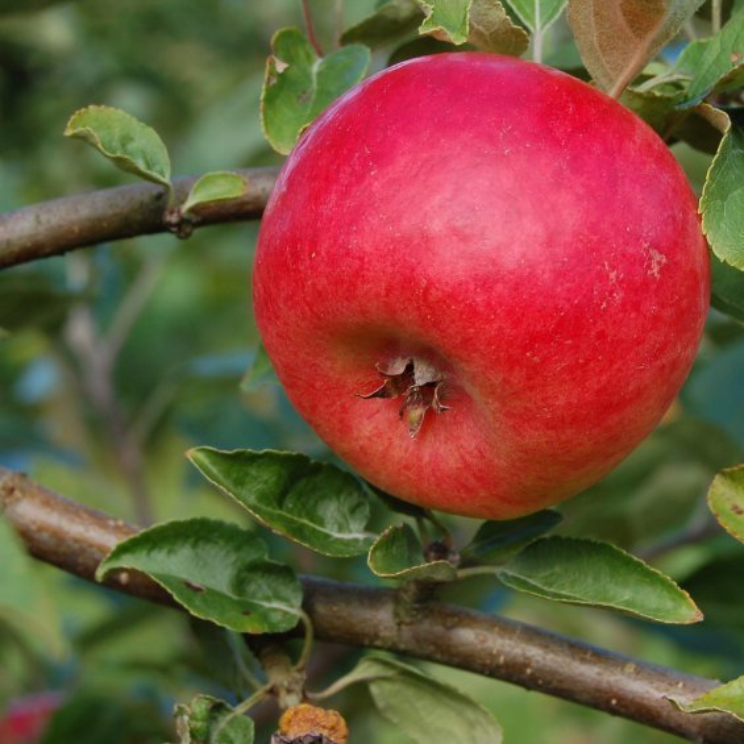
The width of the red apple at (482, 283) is 0.076 m.
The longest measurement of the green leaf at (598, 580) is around 0.035 m.
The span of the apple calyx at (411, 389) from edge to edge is 0.014 m.
